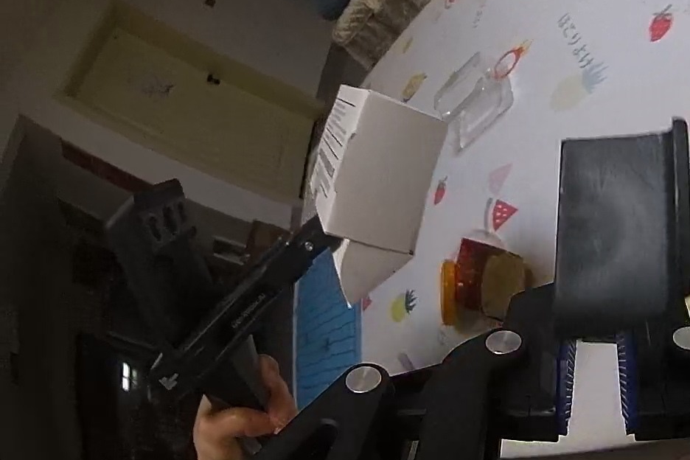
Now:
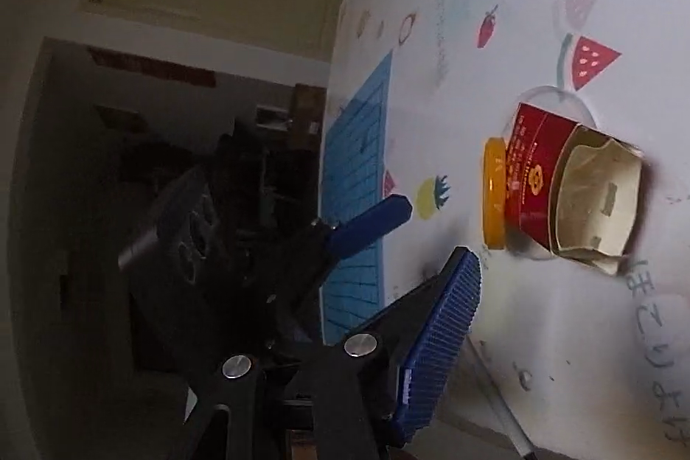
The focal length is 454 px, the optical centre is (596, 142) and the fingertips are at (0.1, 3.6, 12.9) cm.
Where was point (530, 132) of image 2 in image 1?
[468, 254]
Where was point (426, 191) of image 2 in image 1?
[398, 302]
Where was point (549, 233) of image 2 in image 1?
[480, 308]
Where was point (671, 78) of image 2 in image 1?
[542, 221]
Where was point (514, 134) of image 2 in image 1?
[460, 256]
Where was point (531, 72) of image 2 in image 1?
[469, 220]
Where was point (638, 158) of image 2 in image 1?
[524, 265]
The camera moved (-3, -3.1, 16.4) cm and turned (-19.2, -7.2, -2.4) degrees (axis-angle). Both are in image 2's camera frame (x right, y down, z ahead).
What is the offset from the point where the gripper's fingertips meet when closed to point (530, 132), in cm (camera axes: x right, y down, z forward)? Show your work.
Match in image 1: (468, 254)
Lens distortion: too large to triangulate
Estimated depth ≈ 19.9 cm
Right of the camera = (x - centre x) × depth / focal length = (530 - 596) × 19.9 / 454 = -2.9 cm
Down from the camera = (y - centre y) × depth / focal length = (132 - 142) × 19.9 / 454 = -0.4 cm
Offset = (right, down, depth) - fingertips = (-2.9, -0.4, 19.9) - (0.1, 3.6, 12.9) = (-3.0, -4.0, 7.0) cm
If I closed now, would that point be between the fingertips? no
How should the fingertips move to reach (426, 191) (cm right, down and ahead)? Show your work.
Match in image 1: (398, 302)
Lens distortion: too large to triangulate
Estimated depth ≈ 35.1 cm
Right of the camera ≈ -14.0 cm
Down from the camera ≈ 4.0 cm
Offset = (right, down, depth) - fingertips = (-14.0, 4.0, 35.1) - (0.1, 3.6, 12.9) = (-14.1, 0.4, 22.2) cm
If I closed now, would that point be between the fingertips? no
